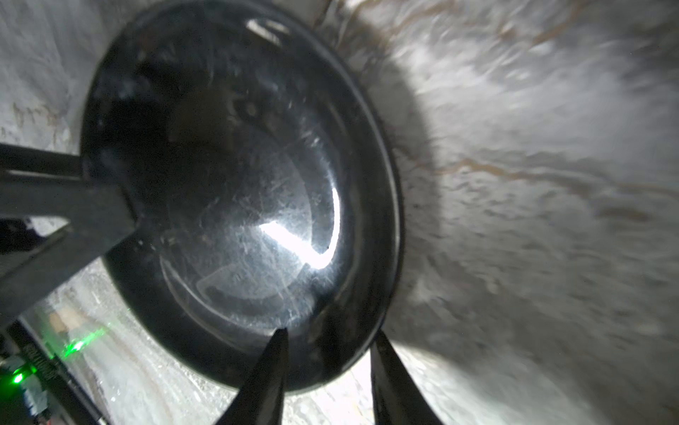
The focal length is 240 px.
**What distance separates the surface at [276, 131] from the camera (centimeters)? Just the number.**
9

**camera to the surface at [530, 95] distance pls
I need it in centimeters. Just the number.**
7

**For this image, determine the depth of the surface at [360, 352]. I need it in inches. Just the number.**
4

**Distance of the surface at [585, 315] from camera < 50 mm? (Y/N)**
N

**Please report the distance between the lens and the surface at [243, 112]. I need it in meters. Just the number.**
0.09

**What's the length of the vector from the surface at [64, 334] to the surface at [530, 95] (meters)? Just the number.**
0.36

